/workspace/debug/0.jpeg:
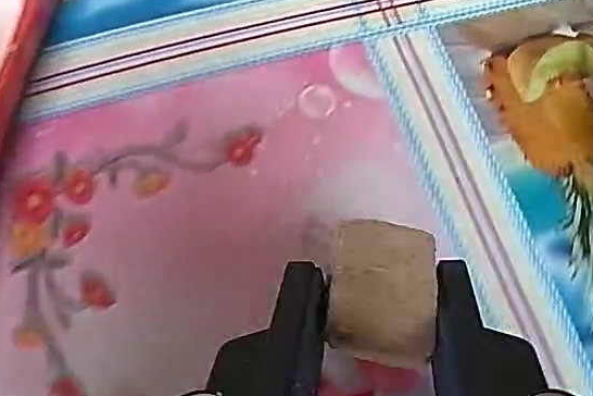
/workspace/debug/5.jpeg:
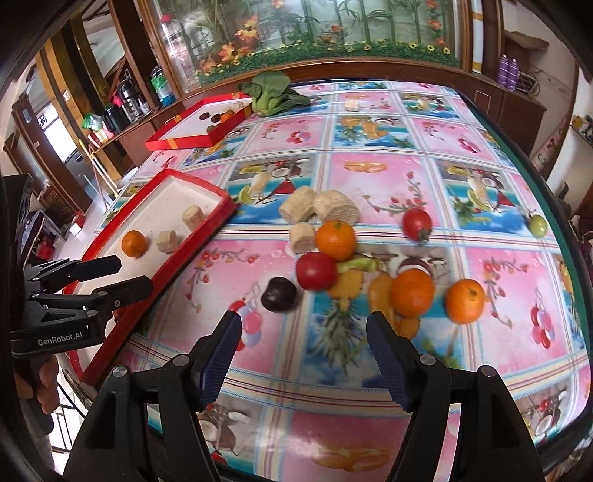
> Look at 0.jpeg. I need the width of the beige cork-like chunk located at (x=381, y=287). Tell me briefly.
It's about 0.7 inches across.
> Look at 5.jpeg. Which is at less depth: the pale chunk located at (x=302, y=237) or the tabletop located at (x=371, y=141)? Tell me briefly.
The pale chunk, it seems.
